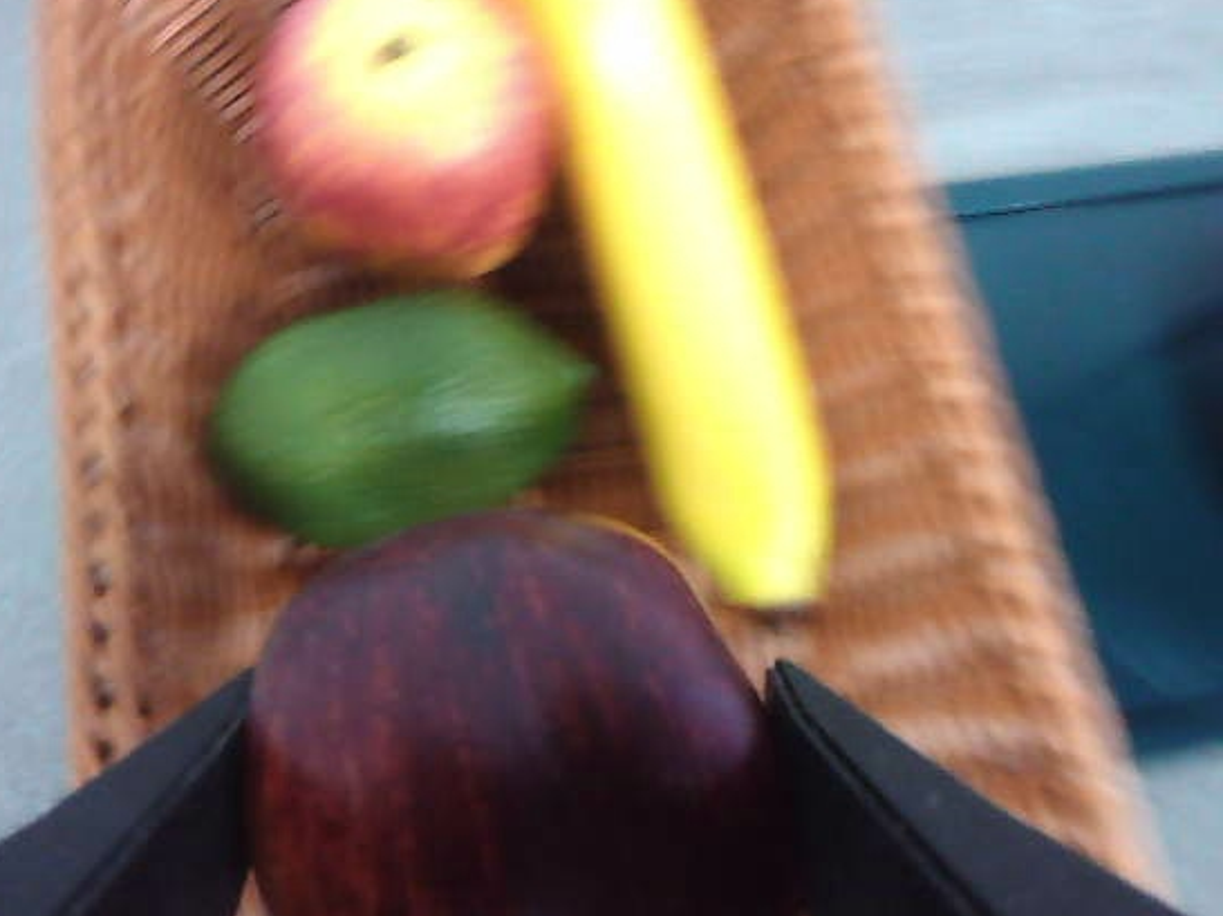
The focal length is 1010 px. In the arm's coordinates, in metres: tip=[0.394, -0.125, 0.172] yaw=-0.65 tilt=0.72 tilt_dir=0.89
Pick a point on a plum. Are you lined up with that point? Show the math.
Plum: at (520, 755)
Going straight down, the gripper lands at: (531, 696)
Gap right in the image ≈ -0.003 m
Gap up in the image ≈ -0.010 m
Image right, in the arm's axes = (cos(yaw), sin(yaw)) = (cos(-0.65), sin(-0.65)) = (0.796, -0.605)
Image up, in the arm's axes = (-sin(yaw), cos(yaw)) = (0.605, 0.796)
Move = gap right × image right + gap up × image up = -0.003 × (0.796, -0.605) + (-0.010) × (0.605, 0.796) = (-0.008, -0.006) m
Target = tip + move = (0.394, -0.125) + (-0.008, -0.006) = (0.386, -0.131) m
Distance to move = √((-0.008)² + (-0.006)²) = 0.010 m
Lined up (within 0.02 m)? 0.010 < 0.02, so yes
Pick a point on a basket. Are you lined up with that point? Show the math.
Basket: at (126, 361)
Going straight down, the gripper lands at: (531, 696)
Gap right in the image ≈ -0.086 m
Gap up in the image ≈ 0.082 m
Image right, in the arm's axes = (cos(yaw), sin(yaw)) = (cos(-0.65), sin(-0.65)) = (0.796, -0.605)
Image up, in the arm's axes = (-sin(yaw), cos(yaw)) = (0.605, 0.796)
Move = gap right × image right + gap up × image up = -0.086 × (0.796, -0.605) + 0.082 × (0.605, 0.796) = (-0.019, 0.117) m
Target = tip + move = (0.394, -0.125) + (-0.019, 0.117) = (0.375, -0.008) m
Distance to move = √((-0.019)² + 0.117²) = 0.119 m
Lined up (within 0.02 m)? 0.119 ≥ 0.02, so no
